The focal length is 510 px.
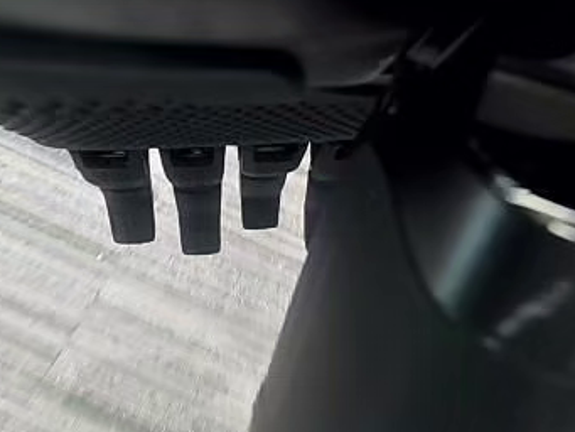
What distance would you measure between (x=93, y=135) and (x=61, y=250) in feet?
0.984

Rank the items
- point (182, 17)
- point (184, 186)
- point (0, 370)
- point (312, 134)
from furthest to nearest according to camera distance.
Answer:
point (0, 370) > point (184, 186) > point (312, 134) > point (182, 17)

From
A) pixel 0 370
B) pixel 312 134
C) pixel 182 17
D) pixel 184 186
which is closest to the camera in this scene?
pixel 182 17

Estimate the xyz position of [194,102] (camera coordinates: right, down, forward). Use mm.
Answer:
(-12, -15, 67)

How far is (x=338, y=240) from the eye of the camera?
7.1 centimetres

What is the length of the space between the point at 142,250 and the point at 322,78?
320mm

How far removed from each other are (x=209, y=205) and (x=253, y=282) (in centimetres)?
23.9

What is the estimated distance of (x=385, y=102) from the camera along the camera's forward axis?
0.067m

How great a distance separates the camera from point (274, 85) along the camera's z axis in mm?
63

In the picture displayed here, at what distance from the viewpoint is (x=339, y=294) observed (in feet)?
0.226

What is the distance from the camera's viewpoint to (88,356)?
12.69 inches

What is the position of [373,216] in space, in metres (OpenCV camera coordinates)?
(0.011, 0.000, 0.064)

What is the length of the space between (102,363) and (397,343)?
0.303 m

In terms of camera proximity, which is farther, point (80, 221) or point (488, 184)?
point (80, 221)

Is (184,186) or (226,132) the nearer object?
(226,132)

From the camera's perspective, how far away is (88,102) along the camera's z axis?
0.212ft

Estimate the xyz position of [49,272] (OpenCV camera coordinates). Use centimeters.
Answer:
(-16.2, 3.9, 33.7)

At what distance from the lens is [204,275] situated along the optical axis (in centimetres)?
36.5

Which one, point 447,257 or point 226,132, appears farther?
point 226,132

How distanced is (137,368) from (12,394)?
75 millimetres

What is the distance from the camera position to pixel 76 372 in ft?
1.040

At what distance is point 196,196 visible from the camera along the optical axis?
0.133 metres
